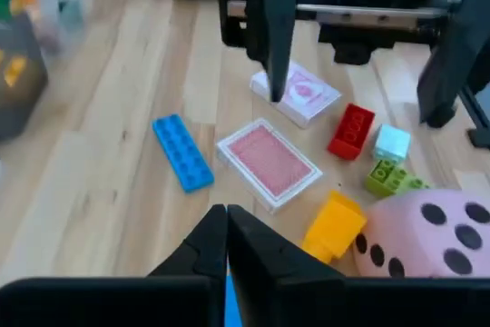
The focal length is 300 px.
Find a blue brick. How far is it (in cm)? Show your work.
Location: (191, 168)
Opposite edges: (168, 159), (195, 146)
Apparent size = √((195 − 168)² + (159 − 146)²) = 30 px
Actual size ≈ 3.2 cm
Depth = focal length × actual size ÷ apparent size = 300 × 3.2 ÷ 30 = 32.0 cm
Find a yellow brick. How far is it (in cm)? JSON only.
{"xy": [340, 221], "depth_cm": 23.9}
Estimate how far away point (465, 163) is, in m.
0.327
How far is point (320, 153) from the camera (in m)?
0.329
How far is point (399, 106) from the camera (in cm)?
37.2
